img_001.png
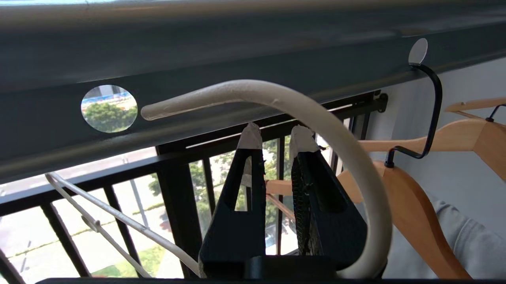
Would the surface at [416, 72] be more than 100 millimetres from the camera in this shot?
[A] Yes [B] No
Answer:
A
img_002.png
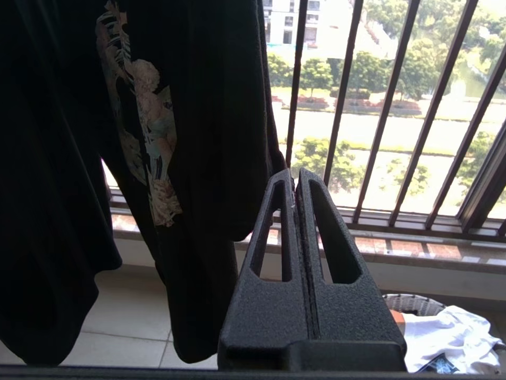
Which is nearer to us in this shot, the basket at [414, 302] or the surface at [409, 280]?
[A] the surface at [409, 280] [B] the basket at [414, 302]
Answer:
B
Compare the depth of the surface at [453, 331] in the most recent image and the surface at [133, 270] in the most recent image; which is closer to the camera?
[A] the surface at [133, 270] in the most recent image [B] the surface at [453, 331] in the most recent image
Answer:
B
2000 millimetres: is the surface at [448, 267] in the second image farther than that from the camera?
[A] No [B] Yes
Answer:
A
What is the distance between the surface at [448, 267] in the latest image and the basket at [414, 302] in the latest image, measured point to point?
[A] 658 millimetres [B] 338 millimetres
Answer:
B
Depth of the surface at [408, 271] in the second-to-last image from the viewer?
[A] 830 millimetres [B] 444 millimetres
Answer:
B
